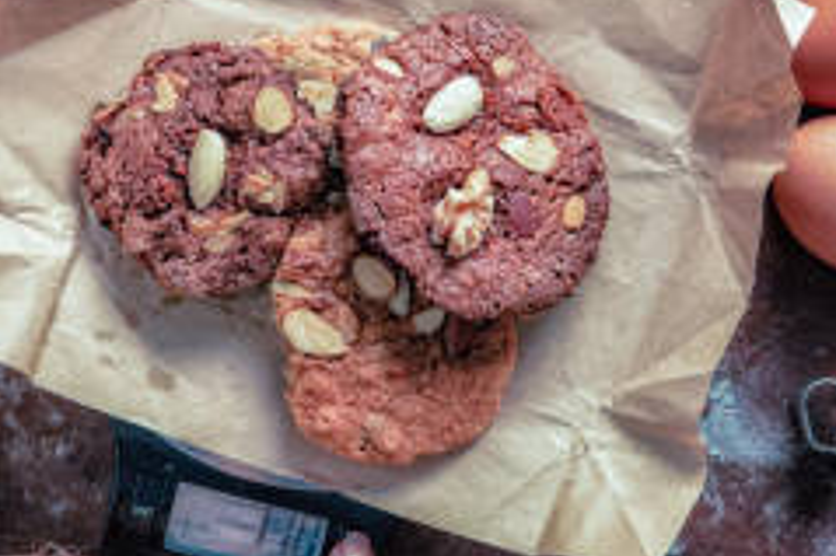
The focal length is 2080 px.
the cookie with nuts at pixel (473,169) how wide
Measure in millimeters. Answer: 95
Give the depth of the cookie with nuts at pixel (473,169) relative to the camera. Measure in millimeters. Answer: 643
